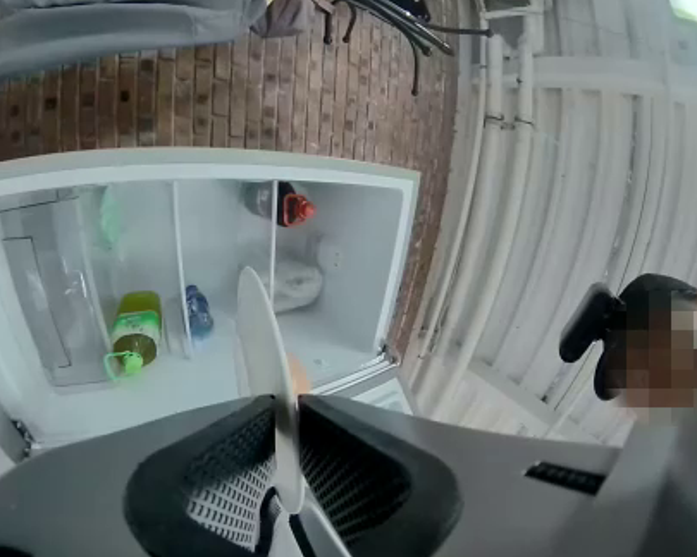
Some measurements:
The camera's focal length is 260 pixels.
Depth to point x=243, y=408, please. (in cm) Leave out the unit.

8.9

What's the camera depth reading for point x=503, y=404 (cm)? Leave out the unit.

161.2

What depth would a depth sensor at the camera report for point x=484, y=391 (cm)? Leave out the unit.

171.3

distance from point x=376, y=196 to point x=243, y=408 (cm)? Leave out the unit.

55.1

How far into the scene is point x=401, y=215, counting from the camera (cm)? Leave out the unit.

54.4

